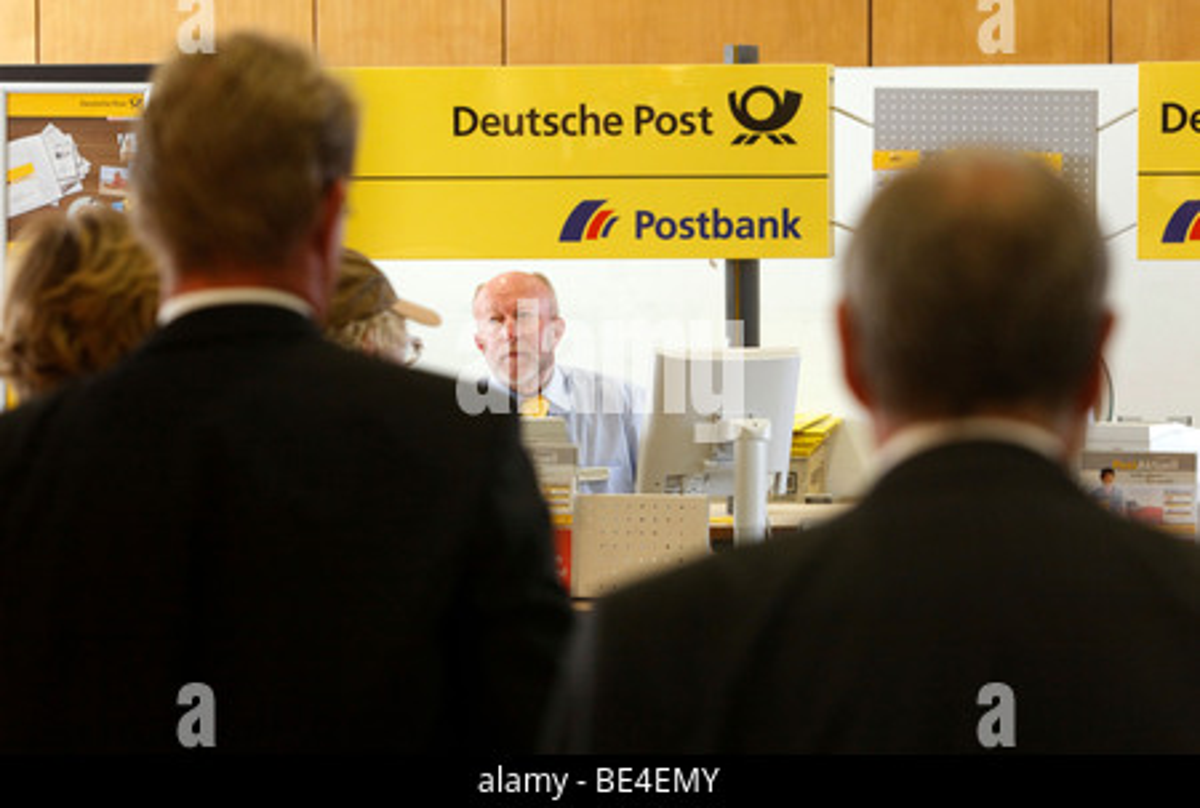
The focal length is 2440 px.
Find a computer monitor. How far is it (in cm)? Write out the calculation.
Position in the image: (721, 425)
Opposite edges: (684, 492), (764, 348)
Apparent size = √((764 - 684)² + (492 - 348)²) = 165 px
True size ≈ 29.4 cm
Depth = focal length · true size / apparent size = 2440 · 29.4 / 165 = 434.8 cm
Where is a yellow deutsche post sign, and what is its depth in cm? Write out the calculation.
Position in the image: (593, 161)
Opposite edges: (358, 166), (828, 161)
Apparent size = √((828 - 358)² + (166 - 161)²) = 470 px
True size ≈ 85.5 cm
Depth = focal length · true size / apparent size = 2440 · 85.5 / 470 = 443.9 cm
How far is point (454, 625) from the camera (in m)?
1.911
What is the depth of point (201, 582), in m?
1.887
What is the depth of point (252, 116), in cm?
192.5
